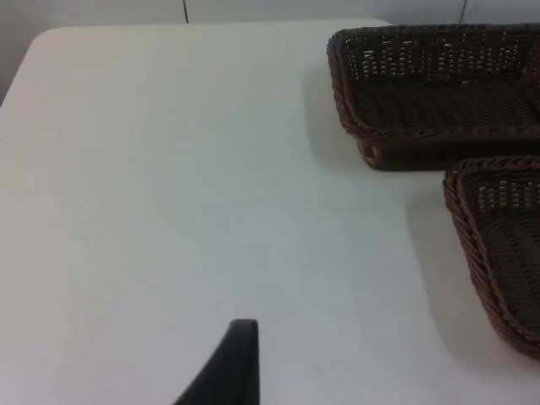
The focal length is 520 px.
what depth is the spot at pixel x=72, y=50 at 70.5 centimetres
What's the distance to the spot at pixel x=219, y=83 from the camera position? 65.4 centimetres
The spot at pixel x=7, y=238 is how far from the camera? 49.6 centimetres
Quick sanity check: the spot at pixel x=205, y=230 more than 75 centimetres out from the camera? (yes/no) no
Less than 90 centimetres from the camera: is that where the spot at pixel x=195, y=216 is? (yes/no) yes
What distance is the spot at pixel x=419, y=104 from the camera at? 59.9 centimetres
